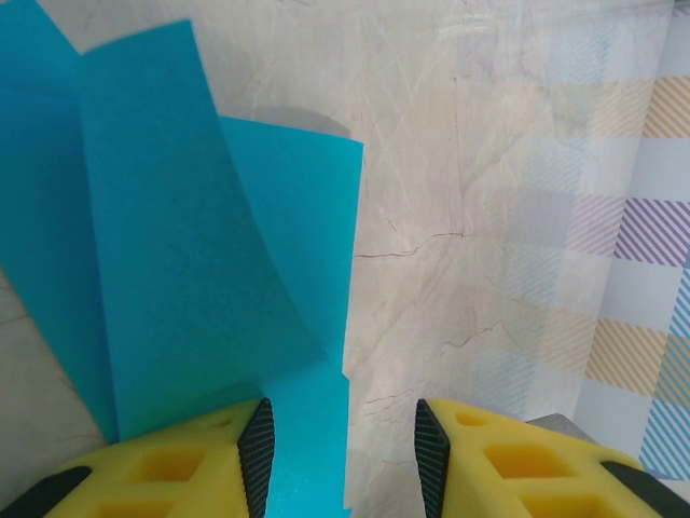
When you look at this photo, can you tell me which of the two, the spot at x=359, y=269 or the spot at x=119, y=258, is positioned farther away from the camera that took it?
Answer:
The spot at x=359, y=269
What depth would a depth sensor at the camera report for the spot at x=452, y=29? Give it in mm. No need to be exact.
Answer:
Approximately 133 mm
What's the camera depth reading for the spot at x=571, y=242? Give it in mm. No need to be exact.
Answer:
Approximately 333 mm
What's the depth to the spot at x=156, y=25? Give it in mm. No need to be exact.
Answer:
Approximately 65 mm
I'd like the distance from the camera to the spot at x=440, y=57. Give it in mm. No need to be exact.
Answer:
Approximately 131 mm
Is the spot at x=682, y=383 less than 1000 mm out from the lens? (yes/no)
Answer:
Yes
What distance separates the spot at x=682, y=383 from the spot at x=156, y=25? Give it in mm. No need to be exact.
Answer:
Approximately 685 mm
